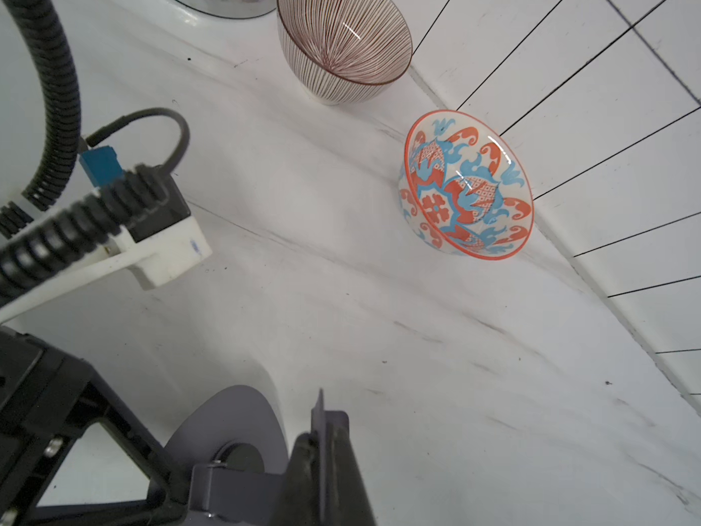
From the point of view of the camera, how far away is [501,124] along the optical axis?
380 mm

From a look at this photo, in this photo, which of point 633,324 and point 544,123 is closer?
point 544,123

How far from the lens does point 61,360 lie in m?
0.097

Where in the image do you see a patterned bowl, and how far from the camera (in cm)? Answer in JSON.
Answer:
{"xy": [467, 186], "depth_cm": 32.2}

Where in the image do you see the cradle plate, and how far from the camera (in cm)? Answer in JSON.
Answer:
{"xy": [327, 420], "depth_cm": 10.0}

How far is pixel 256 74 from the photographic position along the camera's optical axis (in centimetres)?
28.1

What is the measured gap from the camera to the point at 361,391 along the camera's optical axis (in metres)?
0.241

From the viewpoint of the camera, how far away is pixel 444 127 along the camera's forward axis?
29.0cm

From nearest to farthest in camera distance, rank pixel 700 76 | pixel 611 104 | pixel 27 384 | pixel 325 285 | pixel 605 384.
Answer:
pixel 27 384 → pixel 325 285 → pixel 700 76 → pixel 611 104 → pixel 605 384

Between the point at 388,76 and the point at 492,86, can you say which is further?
the point at 492,86

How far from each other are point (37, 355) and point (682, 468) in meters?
0.508

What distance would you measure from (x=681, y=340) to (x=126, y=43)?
0.576m

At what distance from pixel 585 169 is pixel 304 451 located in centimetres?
38.4

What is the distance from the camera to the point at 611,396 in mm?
346

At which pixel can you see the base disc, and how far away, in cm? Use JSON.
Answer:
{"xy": [236, 427], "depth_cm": 16.8}

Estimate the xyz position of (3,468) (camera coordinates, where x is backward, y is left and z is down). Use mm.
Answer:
(-86, 97, 54)

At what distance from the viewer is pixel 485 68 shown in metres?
0.359

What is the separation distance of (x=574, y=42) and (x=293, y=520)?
38.6cm

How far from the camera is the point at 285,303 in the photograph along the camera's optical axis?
236 mm

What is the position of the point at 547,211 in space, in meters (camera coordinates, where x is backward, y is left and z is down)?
(-0.401, -0.217, -0.054)
